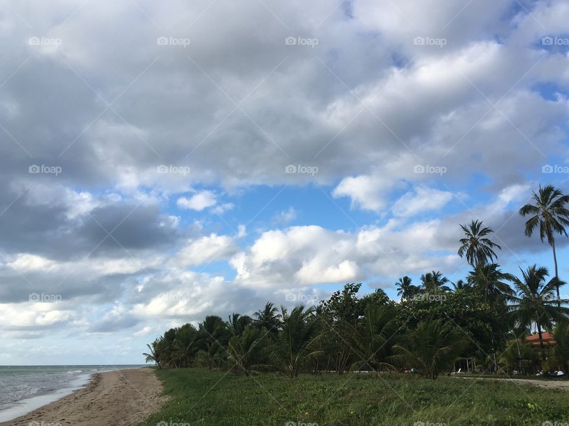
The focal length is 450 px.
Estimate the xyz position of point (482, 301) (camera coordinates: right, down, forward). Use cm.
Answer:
(1902, 853, 4284)

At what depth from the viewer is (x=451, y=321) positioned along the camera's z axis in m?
34.2

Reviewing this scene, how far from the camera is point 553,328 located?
37153 mm

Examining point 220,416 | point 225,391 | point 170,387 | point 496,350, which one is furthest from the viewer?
point 496,350

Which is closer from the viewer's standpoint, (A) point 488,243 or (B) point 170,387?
(B) point 170,387

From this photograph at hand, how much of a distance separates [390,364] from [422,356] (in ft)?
8.58

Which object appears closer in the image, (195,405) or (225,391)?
(195,405)

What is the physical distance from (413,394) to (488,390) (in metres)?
3.80

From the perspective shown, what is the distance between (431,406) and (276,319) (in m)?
40.9

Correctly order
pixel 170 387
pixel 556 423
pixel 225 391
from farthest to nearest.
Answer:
pixel 170 387, pixel 225 391, pixel 556 423

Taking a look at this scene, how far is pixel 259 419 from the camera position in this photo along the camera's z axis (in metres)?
11.1

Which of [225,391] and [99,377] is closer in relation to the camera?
[225,391]

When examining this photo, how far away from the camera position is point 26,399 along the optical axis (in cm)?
3355

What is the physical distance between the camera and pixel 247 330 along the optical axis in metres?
29.9

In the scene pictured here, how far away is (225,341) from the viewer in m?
50.0

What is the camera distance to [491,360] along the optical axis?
38.0 meters

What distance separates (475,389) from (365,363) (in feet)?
38.1

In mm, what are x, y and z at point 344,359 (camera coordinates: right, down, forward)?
(3797, 9256, 28196)

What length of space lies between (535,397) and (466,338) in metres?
16.7

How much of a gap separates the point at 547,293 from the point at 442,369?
73.2 feet

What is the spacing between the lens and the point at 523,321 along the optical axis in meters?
38.0

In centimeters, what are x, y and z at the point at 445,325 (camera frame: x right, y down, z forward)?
(853, 599, 2366)

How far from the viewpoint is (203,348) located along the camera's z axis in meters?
53.2
